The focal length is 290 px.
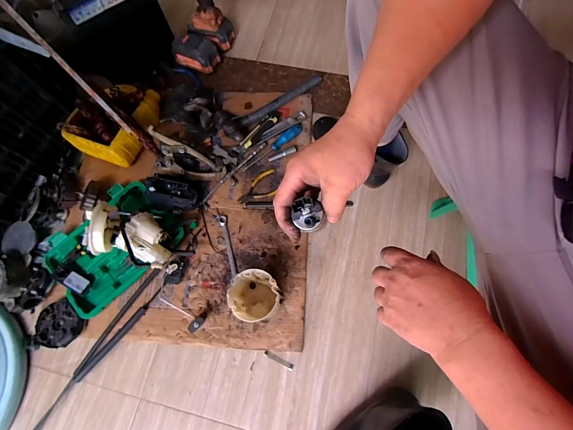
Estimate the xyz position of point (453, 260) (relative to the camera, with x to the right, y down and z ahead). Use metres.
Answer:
(0.400, 0.108, 0.691)

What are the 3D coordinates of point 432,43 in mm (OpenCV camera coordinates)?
(140, -164, 278)

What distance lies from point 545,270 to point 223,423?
0.64 meters

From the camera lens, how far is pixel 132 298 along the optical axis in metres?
0.69

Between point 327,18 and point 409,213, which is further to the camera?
point 327,18

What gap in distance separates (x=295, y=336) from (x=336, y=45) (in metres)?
0.87

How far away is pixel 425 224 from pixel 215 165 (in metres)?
0.55

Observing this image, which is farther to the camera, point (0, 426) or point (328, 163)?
point (0, 426)

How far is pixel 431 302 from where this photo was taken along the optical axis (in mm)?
269

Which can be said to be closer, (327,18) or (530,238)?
(530,238)

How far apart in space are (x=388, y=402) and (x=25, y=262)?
889mm

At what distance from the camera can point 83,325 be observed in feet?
2.20

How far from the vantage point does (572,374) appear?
0.855 ft

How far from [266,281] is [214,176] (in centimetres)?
30.5

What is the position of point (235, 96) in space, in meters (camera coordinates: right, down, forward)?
(-0.151, -0.348, 0.852)

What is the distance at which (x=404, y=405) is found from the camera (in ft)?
1.74

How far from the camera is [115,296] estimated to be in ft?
2.24

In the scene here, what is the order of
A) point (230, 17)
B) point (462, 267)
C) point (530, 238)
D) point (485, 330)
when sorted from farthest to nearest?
point (230, 17), point (462, 267), point (530, 238), point (485, 330)

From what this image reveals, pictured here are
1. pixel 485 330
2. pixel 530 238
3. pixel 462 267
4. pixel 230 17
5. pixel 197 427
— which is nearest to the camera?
pixel 485 330

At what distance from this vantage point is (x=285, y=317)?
2.180 feet

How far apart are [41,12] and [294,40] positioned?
736mm

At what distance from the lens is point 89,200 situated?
2.354ft

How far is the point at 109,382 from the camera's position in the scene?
658 millimetres
